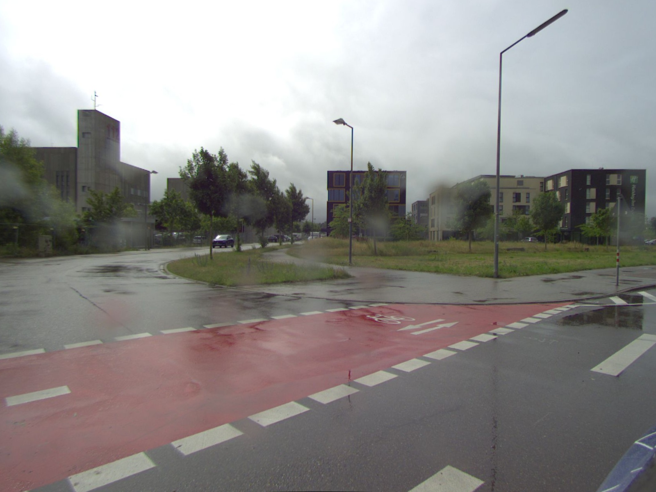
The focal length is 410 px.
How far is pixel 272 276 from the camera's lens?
14553 mm

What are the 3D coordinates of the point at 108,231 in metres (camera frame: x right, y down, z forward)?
(-19.17, -1.27, 35.16)

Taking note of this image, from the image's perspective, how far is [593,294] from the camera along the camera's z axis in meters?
11.5

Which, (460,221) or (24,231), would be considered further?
(460,221)

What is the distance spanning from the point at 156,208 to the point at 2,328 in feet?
151

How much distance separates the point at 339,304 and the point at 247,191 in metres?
26.1

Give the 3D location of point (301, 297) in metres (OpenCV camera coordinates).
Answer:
(-0.70, 1.29, 10.69)

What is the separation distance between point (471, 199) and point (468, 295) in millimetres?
31118

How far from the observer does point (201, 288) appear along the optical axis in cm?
1201

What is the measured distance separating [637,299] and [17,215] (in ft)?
108

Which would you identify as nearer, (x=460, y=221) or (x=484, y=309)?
(x=484, y=309)

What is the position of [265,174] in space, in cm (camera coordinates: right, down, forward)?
(-672, -740, 4357)

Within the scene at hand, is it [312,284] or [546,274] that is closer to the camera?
[312,284]

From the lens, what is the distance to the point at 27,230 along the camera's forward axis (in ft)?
91.2

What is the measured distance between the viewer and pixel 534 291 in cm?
1173

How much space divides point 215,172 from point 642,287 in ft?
62.6

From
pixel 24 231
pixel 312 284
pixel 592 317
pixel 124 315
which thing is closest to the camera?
pixel 124 315

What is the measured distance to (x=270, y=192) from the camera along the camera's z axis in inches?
1741

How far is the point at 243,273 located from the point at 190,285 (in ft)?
6.02

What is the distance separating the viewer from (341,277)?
15486 millimetres

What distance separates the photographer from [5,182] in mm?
27447

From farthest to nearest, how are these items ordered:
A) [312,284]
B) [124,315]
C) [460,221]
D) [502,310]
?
[460,221]
[312,284]
[502,310]
[124,315]

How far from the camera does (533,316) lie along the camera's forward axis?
8.10m
